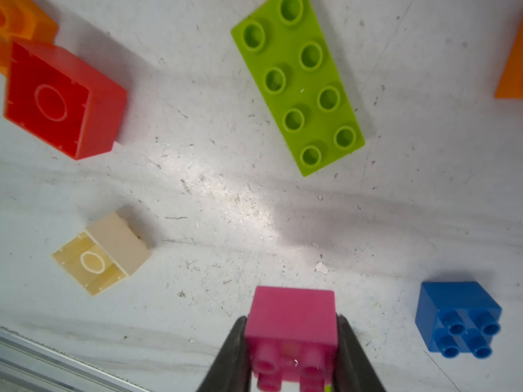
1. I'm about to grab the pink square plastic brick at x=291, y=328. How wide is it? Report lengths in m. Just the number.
0.031
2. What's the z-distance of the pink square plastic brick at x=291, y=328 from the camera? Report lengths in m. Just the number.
0.077
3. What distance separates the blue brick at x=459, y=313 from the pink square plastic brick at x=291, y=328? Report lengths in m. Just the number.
0.097
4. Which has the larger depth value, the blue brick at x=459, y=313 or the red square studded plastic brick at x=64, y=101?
blue brick
